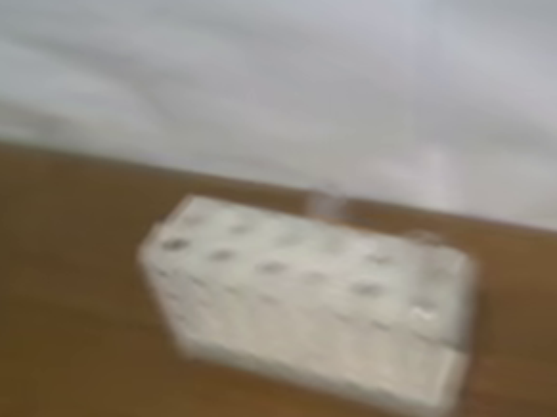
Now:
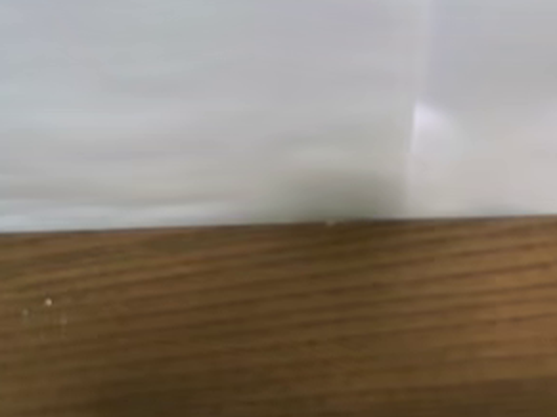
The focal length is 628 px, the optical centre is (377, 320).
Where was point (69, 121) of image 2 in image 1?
[274, 127]
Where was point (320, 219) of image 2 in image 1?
[380, 201]
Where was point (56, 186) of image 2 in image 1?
[260, 159]
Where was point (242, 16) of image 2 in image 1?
[352, 91]
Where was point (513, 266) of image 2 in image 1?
[470, 241]
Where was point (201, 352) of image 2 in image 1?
hidden
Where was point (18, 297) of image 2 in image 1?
hidden
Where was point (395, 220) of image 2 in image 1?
[419, 210]
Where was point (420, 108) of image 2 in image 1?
[429, 147]
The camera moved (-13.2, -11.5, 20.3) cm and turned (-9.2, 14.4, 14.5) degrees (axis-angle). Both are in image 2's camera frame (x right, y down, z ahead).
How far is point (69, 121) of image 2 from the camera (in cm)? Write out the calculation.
Same point in image 1: (274, 127)
Lens distortion: small
Without the rotation = (274, 127) rotated by (9.2, -14.4, -14.5) degrees = (21, 47)
Shift in y = 47 - 121 = -74 px
Pixels from centre = 47 - 320 = -273 px
Depth = (focal length * move down - pixels from centre * move ahead) / shift = (628 * (-11.5) - (-273) * 20.3) / (-74) = (-7222 - (-5541.9)) / (-74) = -1680.1 / (-74) = 22.7 cm
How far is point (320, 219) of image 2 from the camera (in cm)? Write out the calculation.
Same point in image 1: (380, 201)
Lens distortion: small
Without the rotation = (380, 201) rotated by (9.2, -14.4, -14.5) degrees = (170, 110)
Shift in x = 170 - 320 = -150 px
Pixels from centre = 170 - 377 = -207 px
Depth = (focal length * move right - pixels from centre * move ahead) / shift = (628 * (-13.2) - (-207) * 20.3) / (-150) = (-8289.6 - (-4202.1)) / (-150) = -4087.5 / (-150) = 27.2 cm
